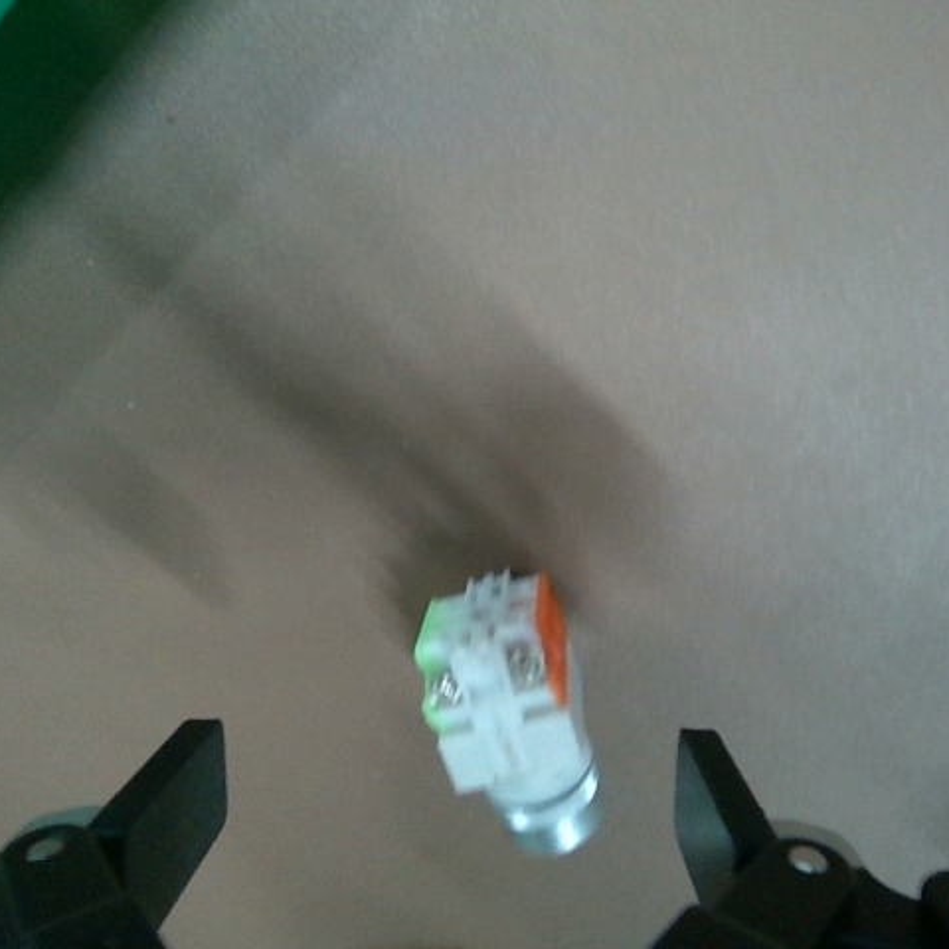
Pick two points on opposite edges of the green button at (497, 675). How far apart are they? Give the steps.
Actual span: about 6.6 cm
Edges: (478, 577), (531, 849)
Span in the image = sqrt((531 - 478)^2 + (849 - 577)^2) = 277 px
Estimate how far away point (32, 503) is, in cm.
19.5
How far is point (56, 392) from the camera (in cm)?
18.4
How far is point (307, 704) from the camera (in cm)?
21.0
